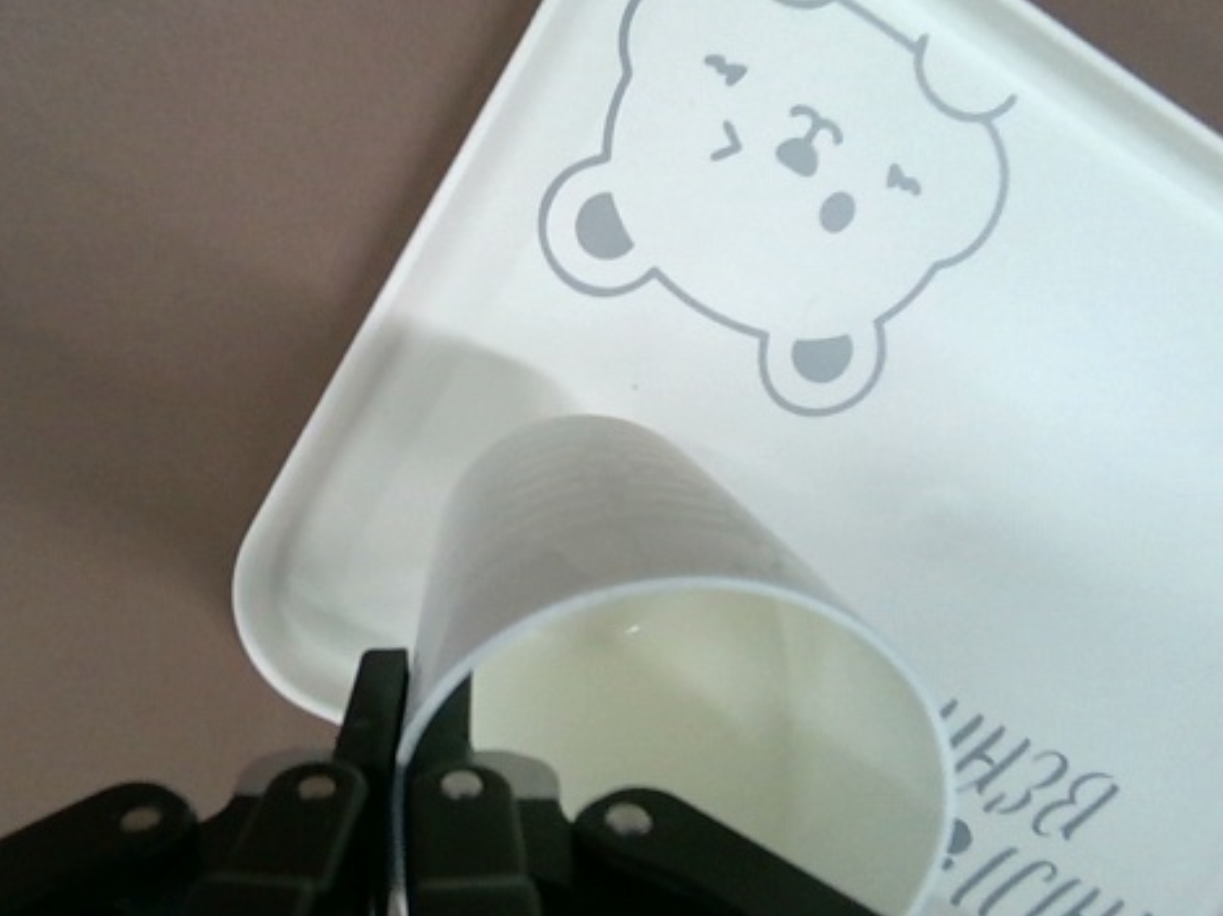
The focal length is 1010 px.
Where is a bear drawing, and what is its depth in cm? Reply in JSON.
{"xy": [781, 186], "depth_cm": 23.3}
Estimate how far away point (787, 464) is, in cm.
24.7
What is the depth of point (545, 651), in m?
0.21
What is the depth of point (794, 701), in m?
0.17
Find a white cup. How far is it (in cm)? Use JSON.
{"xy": [667, 657], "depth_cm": 20.2}
